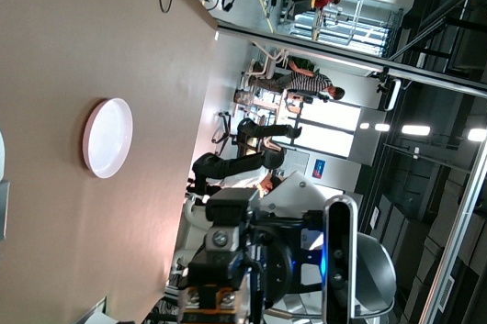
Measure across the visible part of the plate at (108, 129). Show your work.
Actual span ≈ 18.6 cm
Edge pixels: (101, 177), (114, 99)
Apparent span = √((114 − 101)² + (177 − 99)²) = 79 px
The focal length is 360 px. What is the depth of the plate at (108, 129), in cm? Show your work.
Depth = focal length × actual span / apparent span = 360 × 18.6 / 79 = 84.8 cm
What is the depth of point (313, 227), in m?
0.301
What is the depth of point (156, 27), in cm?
94.7
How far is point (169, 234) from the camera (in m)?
1.534
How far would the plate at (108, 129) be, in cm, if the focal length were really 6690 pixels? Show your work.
Depth = focal length × actual span / apparent span = 6690 × 18.6 / 79 = 1575.1 cm
